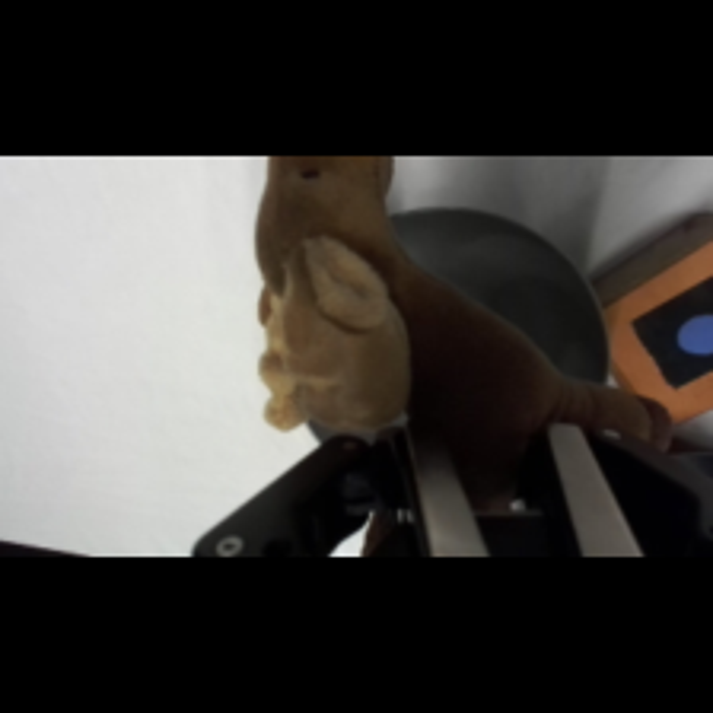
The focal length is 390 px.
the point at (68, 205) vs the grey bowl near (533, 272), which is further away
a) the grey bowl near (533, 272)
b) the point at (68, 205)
b
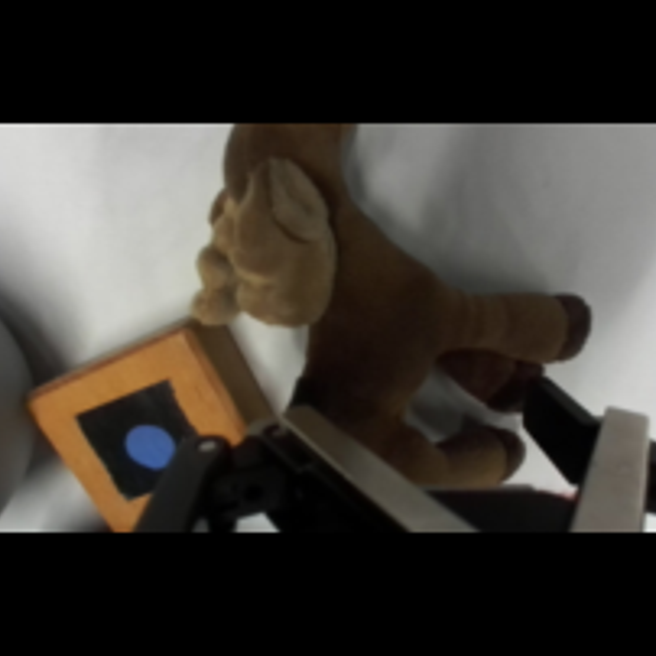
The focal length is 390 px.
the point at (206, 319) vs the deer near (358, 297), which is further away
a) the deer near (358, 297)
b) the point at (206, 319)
b
